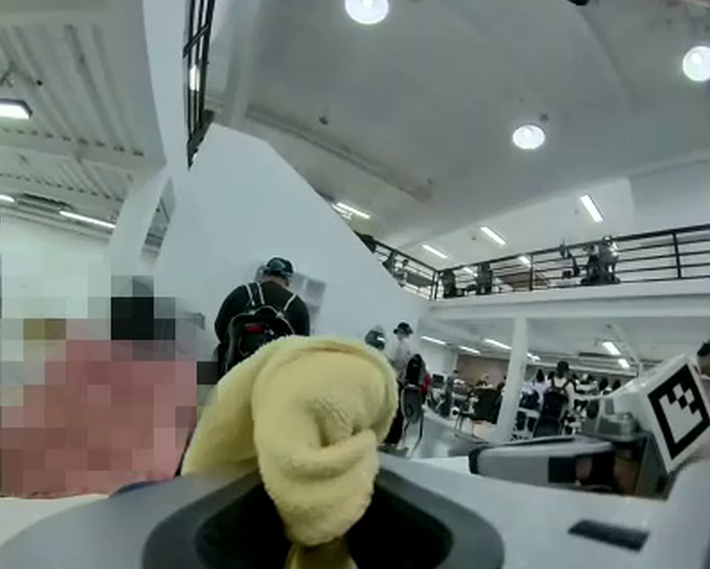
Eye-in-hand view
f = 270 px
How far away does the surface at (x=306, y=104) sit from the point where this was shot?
5.60m.
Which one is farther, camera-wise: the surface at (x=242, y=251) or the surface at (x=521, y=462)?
The surface at (x=242, y=251).
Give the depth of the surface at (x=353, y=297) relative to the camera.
3.91m.
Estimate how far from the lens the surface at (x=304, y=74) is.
4.81m.
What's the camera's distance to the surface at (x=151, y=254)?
4.32m.
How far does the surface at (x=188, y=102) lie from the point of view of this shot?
2.46m.
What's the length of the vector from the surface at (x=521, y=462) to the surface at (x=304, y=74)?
6.50m.
